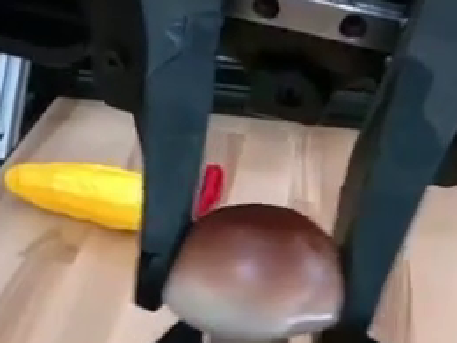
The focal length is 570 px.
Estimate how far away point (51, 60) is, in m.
0.150
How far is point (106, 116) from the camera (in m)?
0.519
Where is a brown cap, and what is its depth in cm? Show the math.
Position in the image: (252, 289)
Opposite edges: (172, 267), (339, 276)
Size in the image = sqrt((339 - 172)**2 + (276 - 267)**2) = 167 px
Actual size ~ 2.5 cm
Distance = focal length * actual size / size in the image = 570 * 2.5 / 167 = 8.5 cm
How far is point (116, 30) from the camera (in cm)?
12.5
